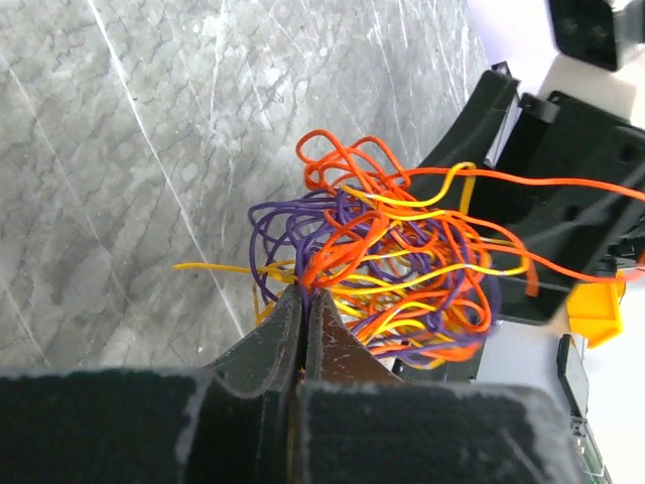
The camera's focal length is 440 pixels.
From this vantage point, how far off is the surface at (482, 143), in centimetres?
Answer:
24.4 centimetres
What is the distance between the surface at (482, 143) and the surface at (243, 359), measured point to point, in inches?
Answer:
8.1 inches
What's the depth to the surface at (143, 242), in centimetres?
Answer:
18.8 centimetres
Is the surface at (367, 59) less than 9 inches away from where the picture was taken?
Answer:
nope
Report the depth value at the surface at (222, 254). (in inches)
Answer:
8.6 inches
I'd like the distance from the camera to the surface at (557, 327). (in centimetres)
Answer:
68.1 centimetres
